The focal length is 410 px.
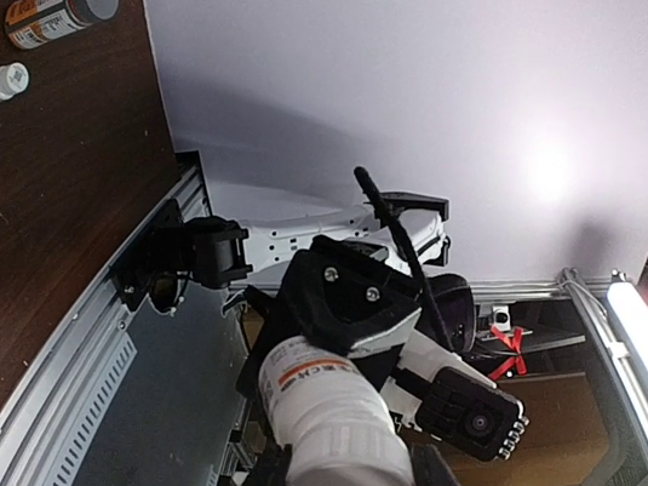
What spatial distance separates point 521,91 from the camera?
0.575 m

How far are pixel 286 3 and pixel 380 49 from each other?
16.2 centimetres

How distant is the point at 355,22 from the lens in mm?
555

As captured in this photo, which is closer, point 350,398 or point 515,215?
point 350,398

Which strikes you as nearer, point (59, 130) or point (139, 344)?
point (59, 130)

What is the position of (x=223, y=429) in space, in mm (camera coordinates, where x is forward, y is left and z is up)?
(753, 208, -376)

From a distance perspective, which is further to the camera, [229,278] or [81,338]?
[229,278]

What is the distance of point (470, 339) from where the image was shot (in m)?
0.271

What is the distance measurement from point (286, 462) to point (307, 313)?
6.0cm

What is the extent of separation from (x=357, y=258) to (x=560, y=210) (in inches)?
24.94

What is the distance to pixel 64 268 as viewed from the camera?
379 millimetres

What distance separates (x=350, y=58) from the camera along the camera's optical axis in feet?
1.920

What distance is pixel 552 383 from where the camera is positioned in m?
2.726

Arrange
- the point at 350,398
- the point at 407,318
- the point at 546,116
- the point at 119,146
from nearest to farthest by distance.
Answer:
the point at 350,398, the point at 407,318, the point at 119,146, the point at 546,116

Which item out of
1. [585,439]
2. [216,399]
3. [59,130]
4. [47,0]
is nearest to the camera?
[47,0]

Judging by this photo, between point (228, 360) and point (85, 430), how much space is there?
0.447 m

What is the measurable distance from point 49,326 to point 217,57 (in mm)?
471

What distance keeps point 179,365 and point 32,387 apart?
0.314 meters

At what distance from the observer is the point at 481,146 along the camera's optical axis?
0.634 meters

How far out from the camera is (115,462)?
16.32 inches

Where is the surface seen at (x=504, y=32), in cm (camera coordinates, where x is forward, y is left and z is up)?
(53.0, -27.4, 32.9)

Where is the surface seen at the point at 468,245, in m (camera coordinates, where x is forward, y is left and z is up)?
(0.736, -0.272, -0.004)

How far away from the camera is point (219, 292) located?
80.4cm
